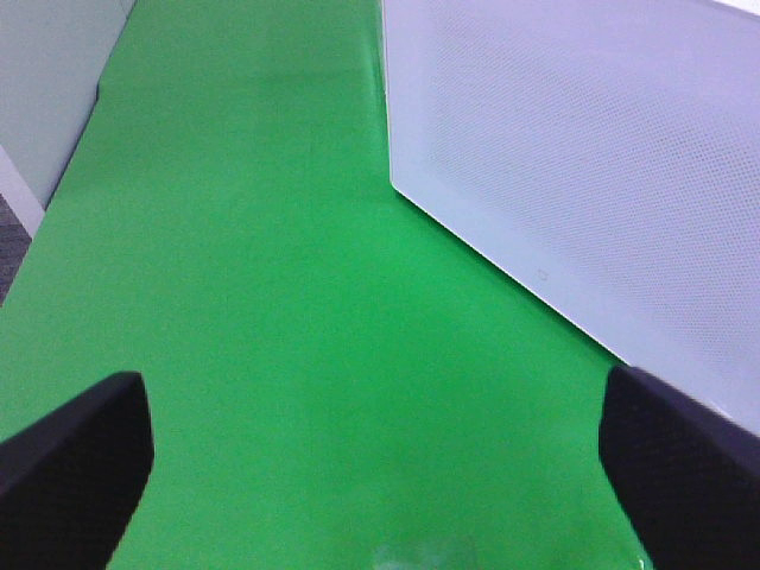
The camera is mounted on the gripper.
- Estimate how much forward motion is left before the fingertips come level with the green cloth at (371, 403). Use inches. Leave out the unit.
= 9.9
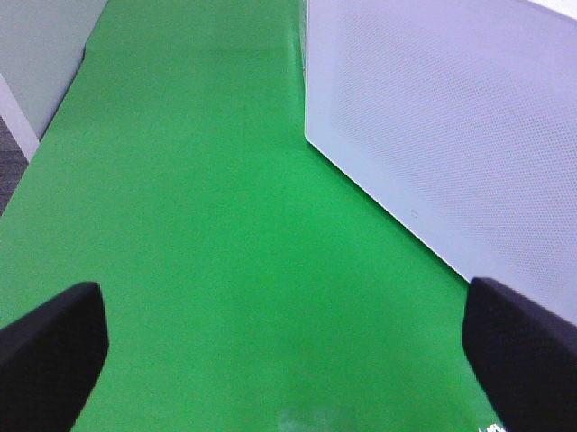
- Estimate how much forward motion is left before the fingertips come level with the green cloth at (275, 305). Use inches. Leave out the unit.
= 9.7
